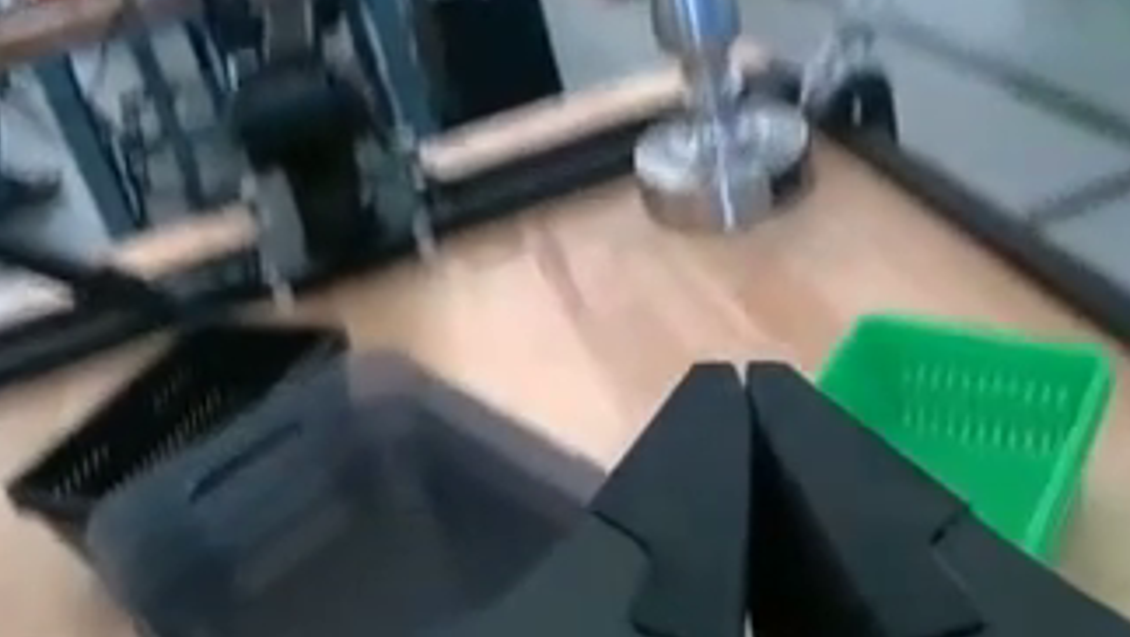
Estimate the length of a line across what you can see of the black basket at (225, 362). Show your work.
Physical size ≈ 16.0 cm
Edge pixels: (36, 515), (284, 327)
Size in pixels = √((284 - 36)² + (515 - 327)²) = 311 px
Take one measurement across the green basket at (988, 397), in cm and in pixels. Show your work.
Physical size ≈ 11.9 cm
Edge pixels: (835, 351), (1085, 460)
Size in pixels = √((1085 - 835)² + (460 - 351)²) = 273 px
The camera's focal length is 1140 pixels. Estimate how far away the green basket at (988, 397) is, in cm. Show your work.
Distance from the camera = focal length × physical size / size in pixels = 1140 × 11.9 / 273 = 49.7 cm
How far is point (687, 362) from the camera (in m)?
0.633
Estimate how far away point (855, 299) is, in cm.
65.0
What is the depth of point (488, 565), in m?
0.489
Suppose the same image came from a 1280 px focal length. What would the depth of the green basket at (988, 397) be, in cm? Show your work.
Distance from the camera = focal length × physical size / size in pixels = 1280 × 11.9 / 273 = 55.8 cm
